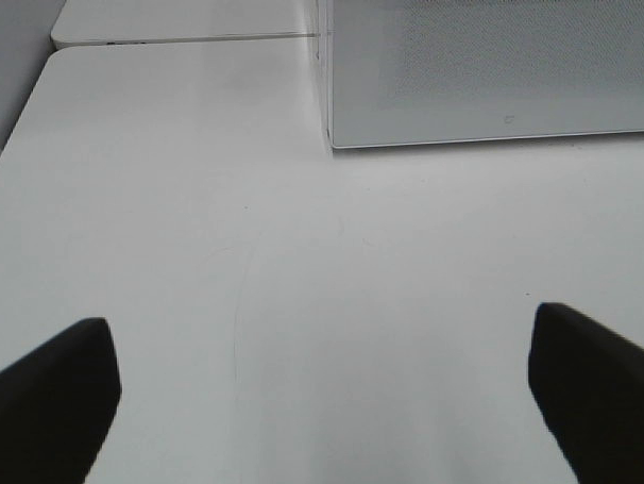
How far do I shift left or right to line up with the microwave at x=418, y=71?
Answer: right 9 centimetres
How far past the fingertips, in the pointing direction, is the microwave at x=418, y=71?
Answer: 38 centimetres
